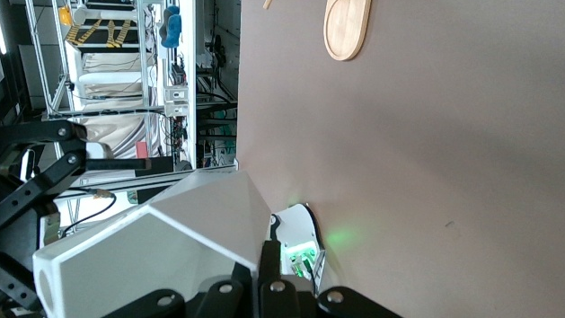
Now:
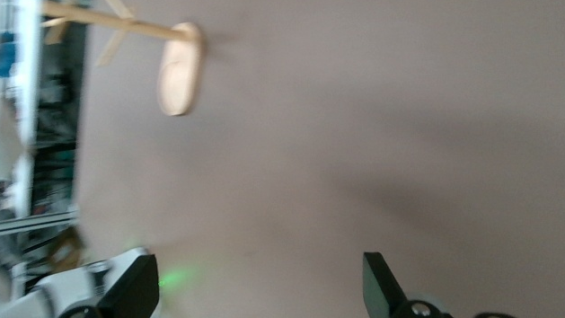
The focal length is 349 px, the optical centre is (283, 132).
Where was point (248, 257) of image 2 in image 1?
[444, 227]
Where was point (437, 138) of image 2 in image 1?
out of view
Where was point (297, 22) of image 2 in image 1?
out of view
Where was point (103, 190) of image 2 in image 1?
[263, 145]
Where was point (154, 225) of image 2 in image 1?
[317, 182]
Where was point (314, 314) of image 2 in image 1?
out of view
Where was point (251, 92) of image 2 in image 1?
[452, 16]
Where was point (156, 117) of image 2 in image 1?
[318, 65]
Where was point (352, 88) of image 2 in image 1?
out of view
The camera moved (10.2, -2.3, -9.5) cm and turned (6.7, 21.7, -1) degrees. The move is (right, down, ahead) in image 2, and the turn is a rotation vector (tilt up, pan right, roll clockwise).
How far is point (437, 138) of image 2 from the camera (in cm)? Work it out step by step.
Same point in image 1: out of view, so can't triangulate
Estimated depth ≈ 41.5 cm
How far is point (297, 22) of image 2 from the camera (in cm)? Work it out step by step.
Same point in image 1: out of view, so can't triangulate
Estimated depth ≈ 57.0 cm
